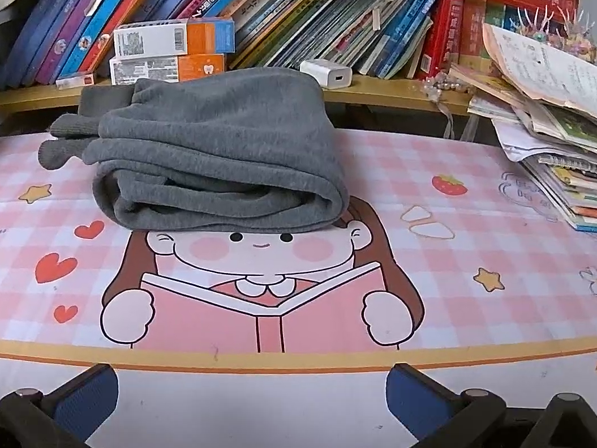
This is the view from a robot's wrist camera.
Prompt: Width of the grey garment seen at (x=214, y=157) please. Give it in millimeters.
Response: Around 180mm, I'd say.

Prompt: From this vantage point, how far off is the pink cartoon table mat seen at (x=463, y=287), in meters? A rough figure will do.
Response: Roughly 0.27m from the viewpoint.

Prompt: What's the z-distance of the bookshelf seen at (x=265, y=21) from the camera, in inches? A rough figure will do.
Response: I'd estimate 18in.

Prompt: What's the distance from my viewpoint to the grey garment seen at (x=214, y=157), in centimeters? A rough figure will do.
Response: The grey garment seen at (x=214, y=157) sits about 28cm away.

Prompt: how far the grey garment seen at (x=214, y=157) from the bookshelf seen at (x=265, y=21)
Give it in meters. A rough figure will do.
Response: That's roughly 0.30m.

